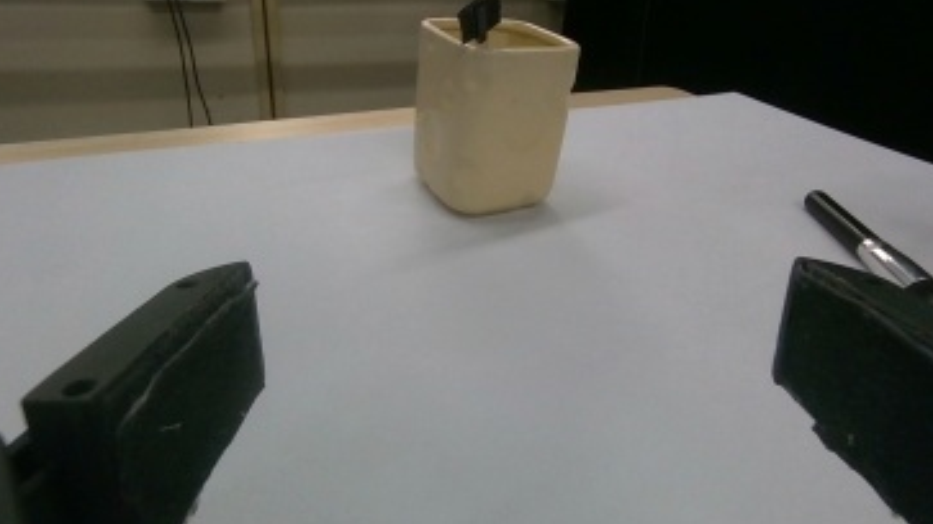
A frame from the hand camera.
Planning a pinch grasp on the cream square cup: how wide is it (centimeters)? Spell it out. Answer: Ten centimetres
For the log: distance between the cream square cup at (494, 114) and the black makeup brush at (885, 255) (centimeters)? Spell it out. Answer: Twenty-six centimetres
